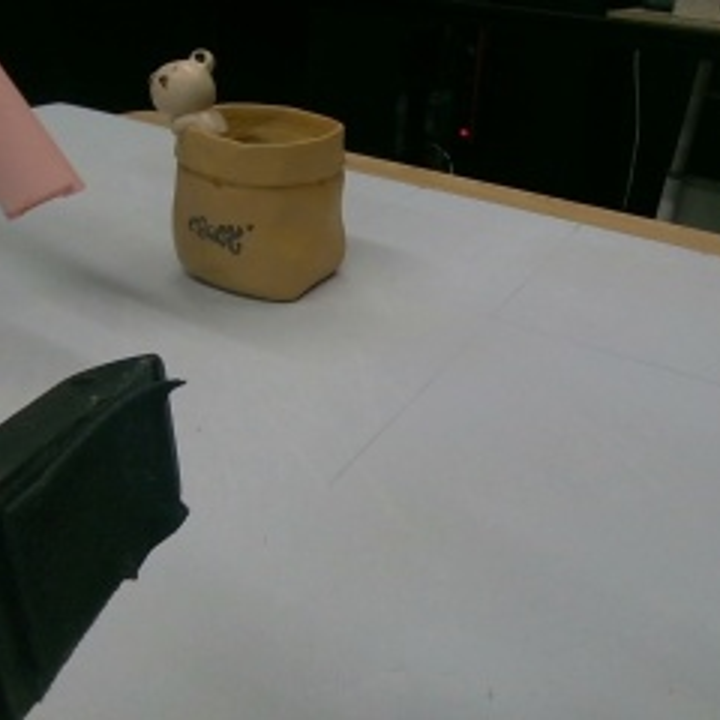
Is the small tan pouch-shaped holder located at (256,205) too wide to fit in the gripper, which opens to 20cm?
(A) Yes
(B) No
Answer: B
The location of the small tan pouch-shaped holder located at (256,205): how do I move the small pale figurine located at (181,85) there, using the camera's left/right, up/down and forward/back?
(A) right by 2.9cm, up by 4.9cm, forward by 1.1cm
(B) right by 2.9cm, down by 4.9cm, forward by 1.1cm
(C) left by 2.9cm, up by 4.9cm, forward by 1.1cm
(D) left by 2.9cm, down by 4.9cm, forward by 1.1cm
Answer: B
